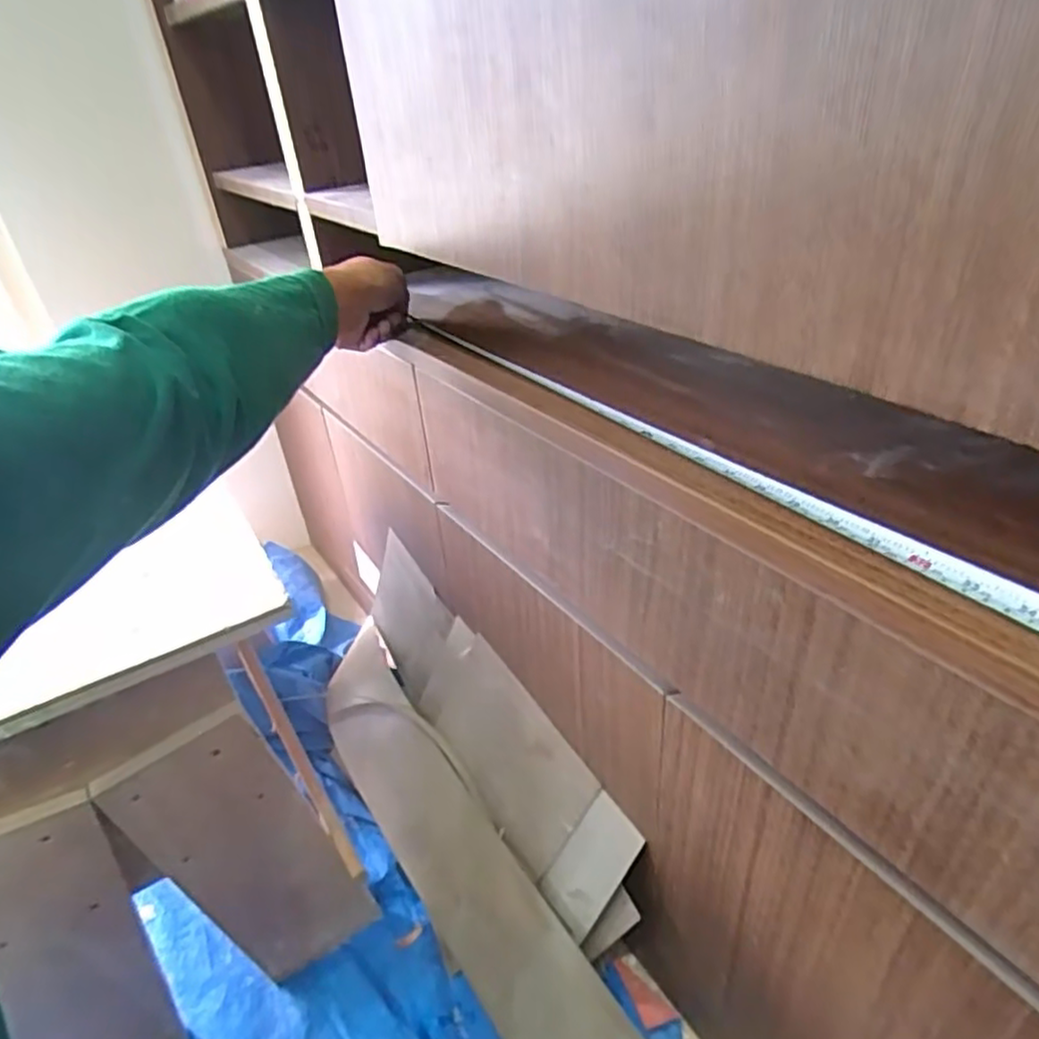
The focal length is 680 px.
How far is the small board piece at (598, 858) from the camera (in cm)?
72.1
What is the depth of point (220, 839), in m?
0.726
